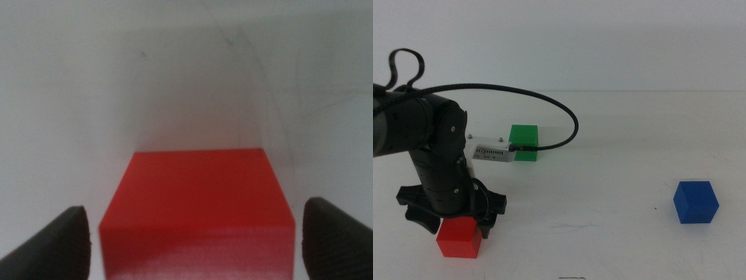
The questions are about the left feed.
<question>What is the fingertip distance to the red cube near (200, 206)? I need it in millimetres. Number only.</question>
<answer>16</answer>
